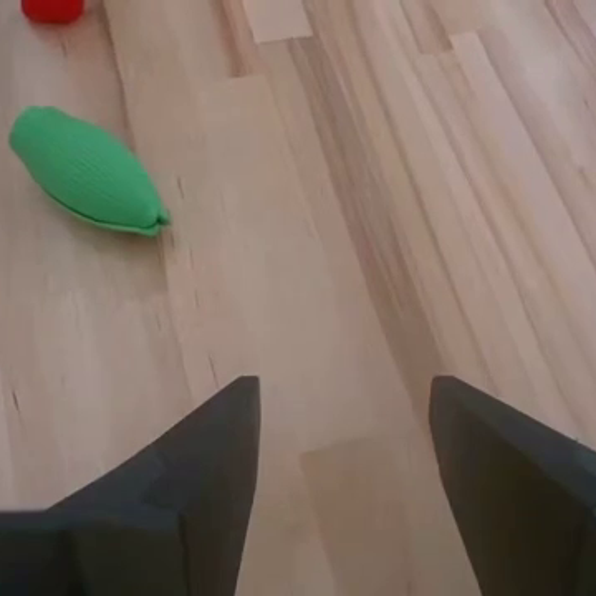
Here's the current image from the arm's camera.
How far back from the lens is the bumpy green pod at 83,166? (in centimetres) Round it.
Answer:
28 centimetres
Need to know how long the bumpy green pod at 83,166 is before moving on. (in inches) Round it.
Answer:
4 inches
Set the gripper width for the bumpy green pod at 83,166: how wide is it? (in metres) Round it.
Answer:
0.05 metres
